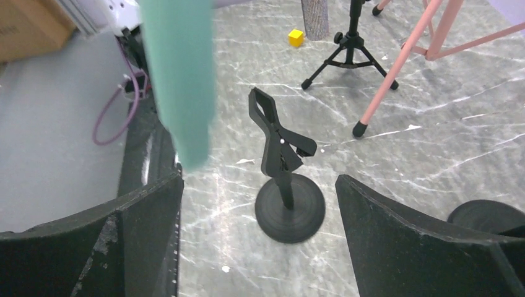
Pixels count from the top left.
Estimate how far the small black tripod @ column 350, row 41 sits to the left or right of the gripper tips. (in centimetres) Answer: right 15.4 centimetres
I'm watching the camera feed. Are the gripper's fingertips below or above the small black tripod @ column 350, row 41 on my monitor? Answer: below
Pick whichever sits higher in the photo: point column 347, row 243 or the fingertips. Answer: the fingertips
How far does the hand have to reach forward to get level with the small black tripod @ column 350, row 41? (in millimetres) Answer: 375 millimetres
